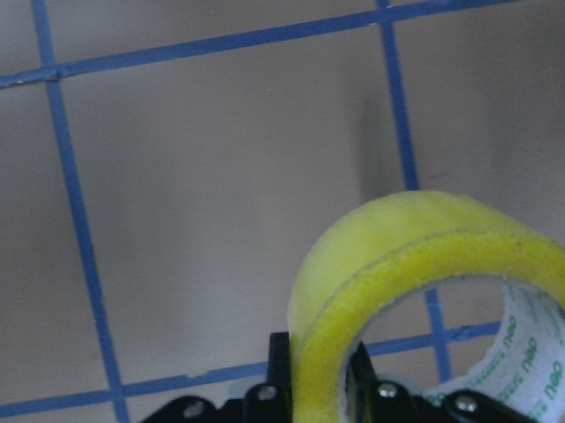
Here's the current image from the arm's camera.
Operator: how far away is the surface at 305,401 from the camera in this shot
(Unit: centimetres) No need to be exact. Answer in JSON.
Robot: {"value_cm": 13}
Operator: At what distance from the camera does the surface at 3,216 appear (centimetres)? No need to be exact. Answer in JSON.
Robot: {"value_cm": 30}
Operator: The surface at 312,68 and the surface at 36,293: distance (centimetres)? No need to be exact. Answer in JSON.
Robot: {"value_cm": 26}
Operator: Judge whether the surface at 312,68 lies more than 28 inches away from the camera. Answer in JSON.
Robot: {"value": false}
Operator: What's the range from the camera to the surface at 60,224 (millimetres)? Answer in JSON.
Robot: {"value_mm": 301}
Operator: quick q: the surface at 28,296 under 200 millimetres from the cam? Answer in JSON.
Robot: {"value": false}
